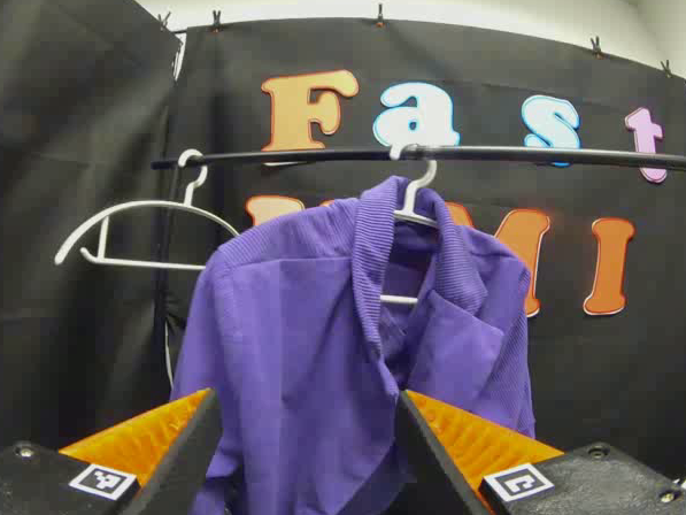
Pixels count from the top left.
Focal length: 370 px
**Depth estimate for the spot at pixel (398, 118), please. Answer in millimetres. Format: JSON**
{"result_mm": 894}

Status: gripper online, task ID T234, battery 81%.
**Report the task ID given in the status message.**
Task ID T234

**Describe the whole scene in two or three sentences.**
A purple collared garment hangs on a white hanger from a dark horizontal rod, with an empty white hanger to its left. Behind it is a black fabric backdrop decorated with colourful letters. Two orange and black gripper fingers with square black-and-white markers reach in from the bottom of the view.

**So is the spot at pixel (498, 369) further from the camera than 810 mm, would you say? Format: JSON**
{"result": false}

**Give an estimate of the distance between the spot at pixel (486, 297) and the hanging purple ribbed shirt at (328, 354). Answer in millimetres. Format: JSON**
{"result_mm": 183}

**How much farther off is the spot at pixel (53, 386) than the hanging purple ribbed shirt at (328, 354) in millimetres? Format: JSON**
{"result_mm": 244}

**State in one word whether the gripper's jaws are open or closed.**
Open

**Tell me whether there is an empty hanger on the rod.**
Yes, an empty white hanger is on the rod.

